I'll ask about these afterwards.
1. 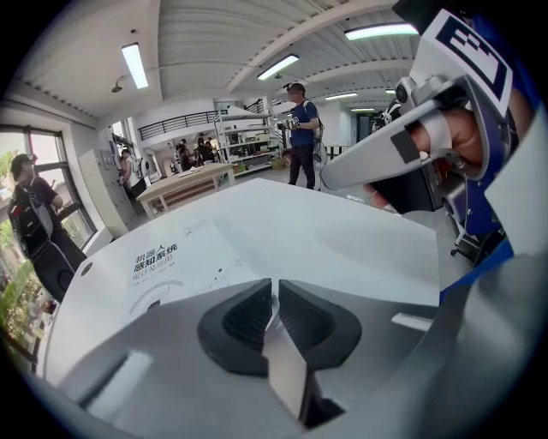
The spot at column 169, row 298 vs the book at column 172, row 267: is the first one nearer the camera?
yes
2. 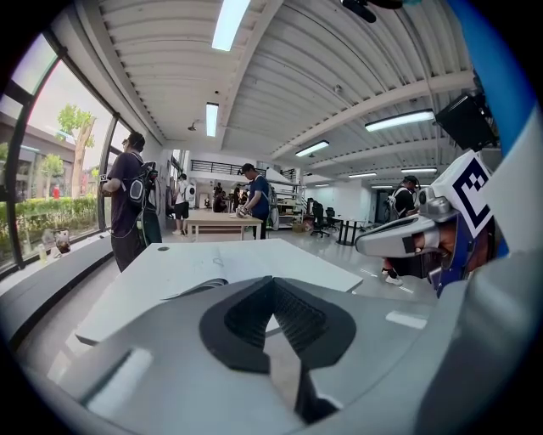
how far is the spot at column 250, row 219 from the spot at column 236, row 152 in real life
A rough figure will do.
140 inches
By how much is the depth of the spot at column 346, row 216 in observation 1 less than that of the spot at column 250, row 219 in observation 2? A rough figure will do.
64 inches
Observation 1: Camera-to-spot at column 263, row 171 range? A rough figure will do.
174 inches
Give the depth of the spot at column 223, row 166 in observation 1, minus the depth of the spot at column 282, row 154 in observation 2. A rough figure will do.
-116 inches
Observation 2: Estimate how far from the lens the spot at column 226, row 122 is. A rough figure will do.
93 inches
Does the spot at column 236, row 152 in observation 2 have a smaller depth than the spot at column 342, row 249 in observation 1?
no
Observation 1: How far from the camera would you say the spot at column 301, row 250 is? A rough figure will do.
7 inches
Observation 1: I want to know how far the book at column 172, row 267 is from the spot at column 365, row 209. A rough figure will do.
15 inches
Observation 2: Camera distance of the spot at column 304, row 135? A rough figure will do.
117 inches
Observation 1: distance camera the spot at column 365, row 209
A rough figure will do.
10 inches
